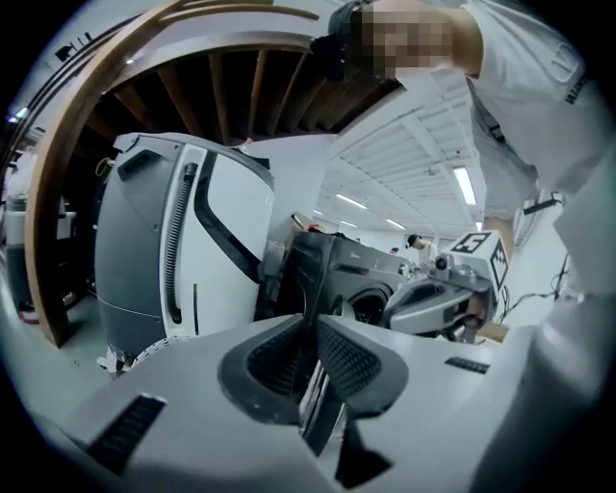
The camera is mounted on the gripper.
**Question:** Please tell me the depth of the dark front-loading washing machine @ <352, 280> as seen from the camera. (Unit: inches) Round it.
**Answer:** 23 in from the camera.

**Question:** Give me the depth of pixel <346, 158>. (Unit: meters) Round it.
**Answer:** Estimated at 2.69 m.

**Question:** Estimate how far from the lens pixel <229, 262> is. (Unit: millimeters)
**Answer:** Close to 440 mm.

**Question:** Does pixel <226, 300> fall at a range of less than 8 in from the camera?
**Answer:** no

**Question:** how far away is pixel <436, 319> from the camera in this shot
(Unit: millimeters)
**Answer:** Roughly 113 mm.

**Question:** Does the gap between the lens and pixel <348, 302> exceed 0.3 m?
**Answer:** yes

